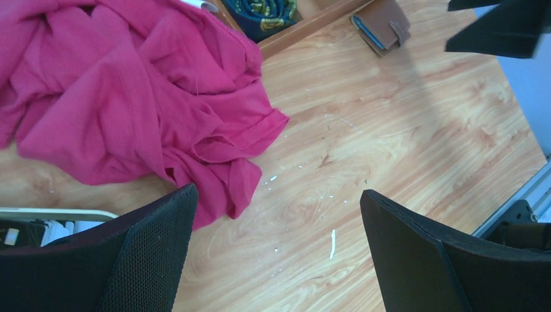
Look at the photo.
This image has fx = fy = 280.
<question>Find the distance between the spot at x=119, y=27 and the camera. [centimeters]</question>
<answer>25 cm</answer>
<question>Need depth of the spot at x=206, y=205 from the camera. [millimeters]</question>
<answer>252 mm</answer>
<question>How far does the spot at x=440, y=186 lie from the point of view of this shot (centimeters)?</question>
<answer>43 cm</answer>
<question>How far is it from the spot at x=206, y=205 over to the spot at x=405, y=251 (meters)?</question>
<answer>0.19 m</answer>
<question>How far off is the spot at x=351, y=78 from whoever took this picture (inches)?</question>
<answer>16 in</answer>
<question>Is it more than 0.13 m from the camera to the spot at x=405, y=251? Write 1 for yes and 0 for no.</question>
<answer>0</answer>
